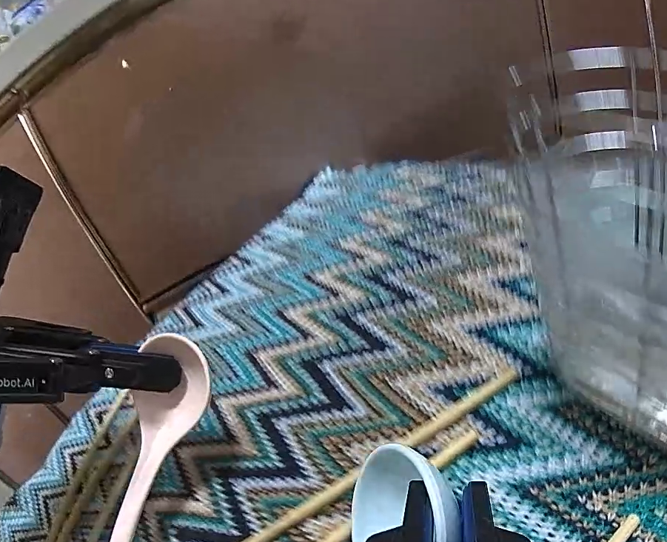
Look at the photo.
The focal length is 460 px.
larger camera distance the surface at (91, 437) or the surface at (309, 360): the surface at (91, 437)
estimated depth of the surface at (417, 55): 451 millimeters
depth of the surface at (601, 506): 129 millimeters
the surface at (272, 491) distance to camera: 202 millimeters
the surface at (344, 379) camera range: 243 millimeters
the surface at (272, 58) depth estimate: 440 millimeters
